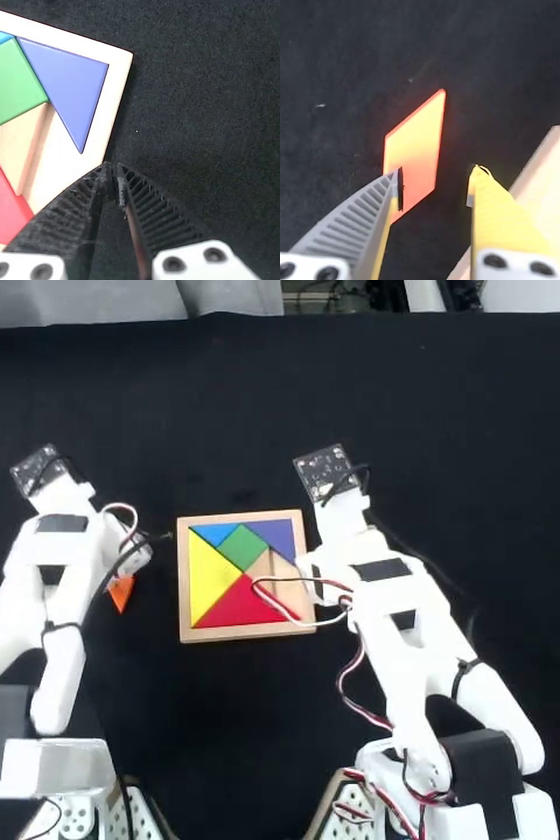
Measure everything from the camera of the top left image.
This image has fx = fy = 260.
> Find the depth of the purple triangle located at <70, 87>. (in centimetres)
Approx. 13.7cm.
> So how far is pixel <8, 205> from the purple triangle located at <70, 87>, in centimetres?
Approx. 6.8cm.
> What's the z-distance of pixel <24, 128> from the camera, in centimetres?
Approx. 13.6cm.
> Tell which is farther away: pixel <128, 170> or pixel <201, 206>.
Pixel <201, 206>.
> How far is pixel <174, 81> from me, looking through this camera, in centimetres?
Approx. 14.8cm.
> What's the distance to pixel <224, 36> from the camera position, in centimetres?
Approx. 15.1cm.
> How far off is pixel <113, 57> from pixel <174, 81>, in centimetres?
Approx. 3.6cm.
